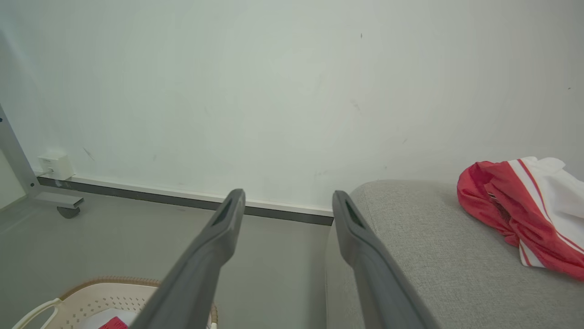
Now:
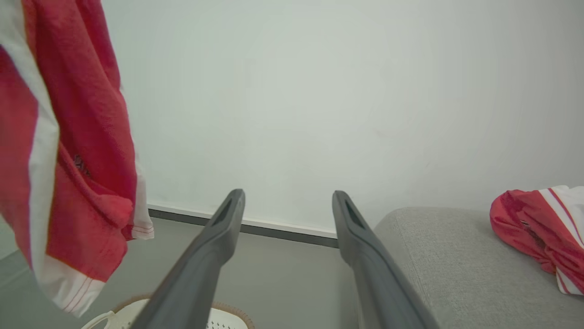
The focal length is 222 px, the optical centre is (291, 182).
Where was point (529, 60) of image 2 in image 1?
[506, 27]
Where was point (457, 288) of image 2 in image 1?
[421, 262]
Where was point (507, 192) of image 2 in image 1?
[476, 163]
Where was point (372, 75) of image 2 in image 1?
[345, 38]
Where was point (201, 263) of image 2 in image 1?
on the gripper
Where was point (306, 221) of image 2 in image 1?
[278, 197]
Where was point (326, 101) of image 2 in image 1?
[296, 66]
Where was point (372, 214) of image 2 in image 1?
[344, 188]
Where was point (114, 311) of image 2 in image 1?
[61, 298]
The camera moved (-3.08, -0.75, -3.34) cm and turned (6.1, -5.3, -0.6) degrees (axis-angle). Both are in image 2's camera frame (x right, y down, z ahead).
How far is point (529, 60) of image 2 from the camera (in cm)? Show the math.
Match in image 1: (506, 27)
Lens distortion: too large to triangulate
Depth ≈ 49.7 cm
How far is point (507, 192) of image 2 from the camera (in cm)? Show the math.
Match in image 1: (476, 163)
Lens distortion: too large to triangulate
Depth ≈ 33.6 cm
